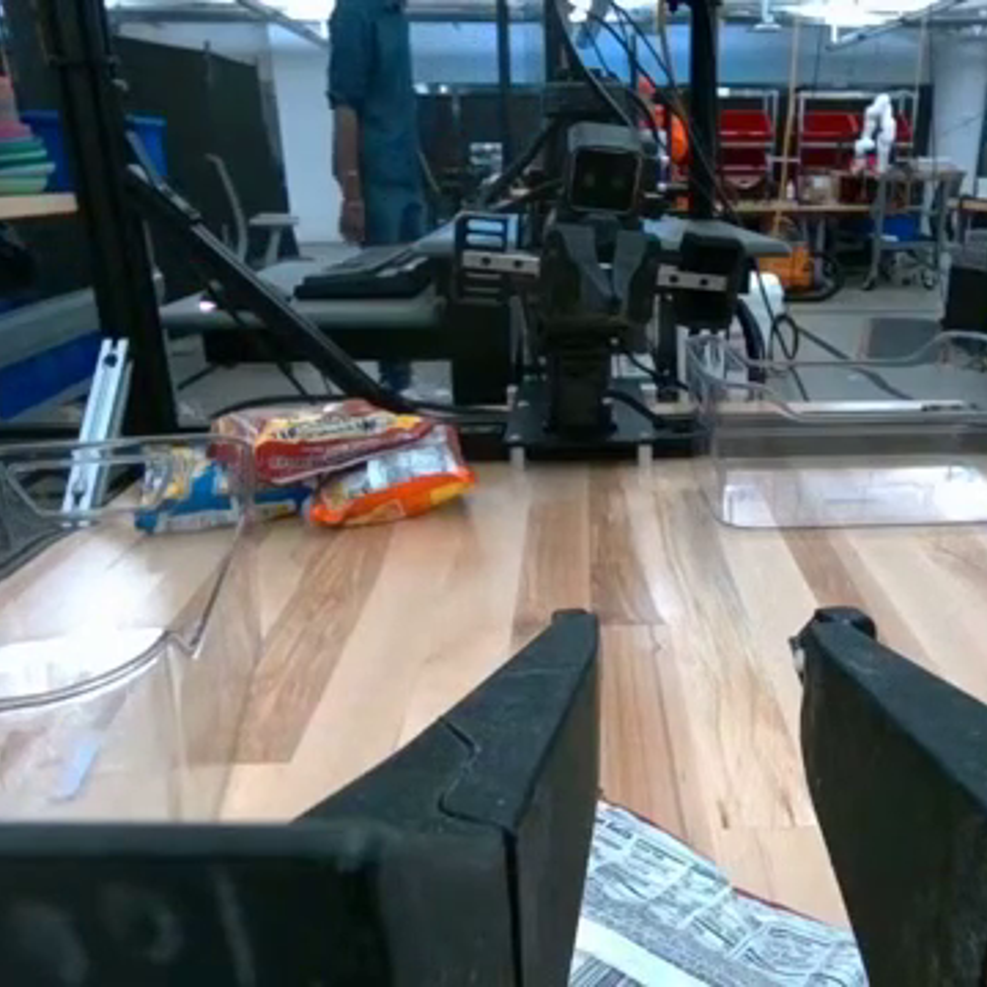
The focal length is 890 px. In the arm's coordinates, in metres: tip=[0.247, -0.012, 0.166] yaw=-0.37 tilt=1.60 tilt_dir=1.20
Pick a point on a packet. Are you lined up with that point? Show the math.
Packet: pixel (689, 900)
Where the gripper would land if lowered straight down: below the image
Offset right in the image ≈ 0.016 m
Offset up in the image ≈ 0.144 m
Image right, in the arm's axes = (cos(yaw), sin(yaw)) = (cos(-0.37), sin(-0.37)) = (0.932, -0.362)
Image up, in the arm's axes = (-sin(yaw), cos(yaw)) = (0.362, 0.932)
Move = offset right · image right + offset up · image up = 0.016 · (0.932, -0.362) + 0.144 · (0.362, 0.932) = (0.067, 0.128) m
Target = tip + move = (0.247, -0.012) + (0.067, 0.128) = (0.314, 0.116) m
Distance to move = √(0.067² + 0.128²) = 0.144 m
Lined up (within 0.02 m)? 0.144 ≥ 0.02, so no
